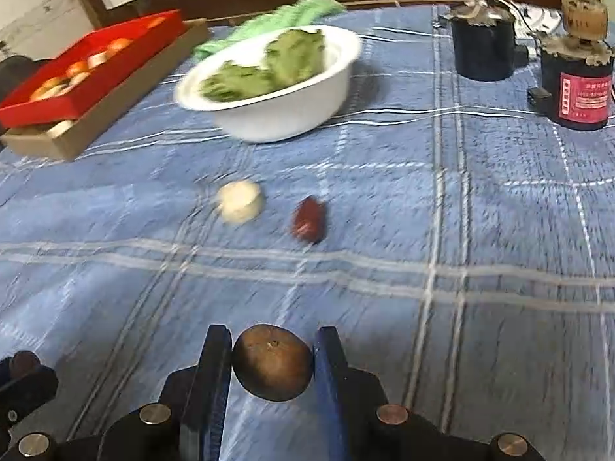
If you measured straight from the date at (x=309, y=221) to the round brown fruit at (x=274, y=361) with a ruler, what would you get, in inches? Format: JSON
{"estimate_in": 4}
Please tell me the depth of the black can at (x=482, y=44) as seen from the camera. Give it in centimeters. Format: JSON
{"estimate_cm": 26}
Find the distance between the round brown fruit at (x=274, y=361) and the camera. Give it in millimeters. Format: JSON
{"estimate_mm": 112}
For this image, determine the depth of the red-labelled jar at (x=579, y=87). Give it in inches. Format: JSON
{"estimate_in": 7}
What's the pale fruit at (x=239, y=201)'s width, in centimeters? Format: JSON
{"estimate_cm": 3}
